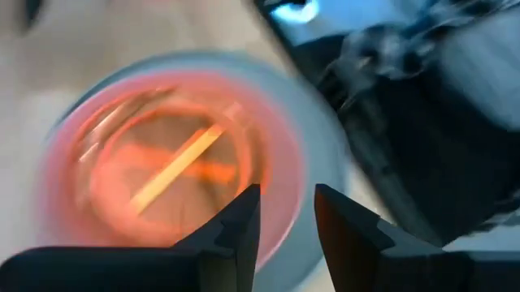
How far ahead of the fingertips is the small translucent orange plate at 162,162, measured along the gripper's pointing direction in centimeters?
10.5 cm

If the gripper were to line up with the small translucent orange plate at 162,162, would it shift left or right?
left

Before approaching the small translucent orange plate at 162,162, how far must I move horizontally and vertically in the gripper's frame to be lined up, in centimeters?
left: 9.3 cm / down: 3.0 cm

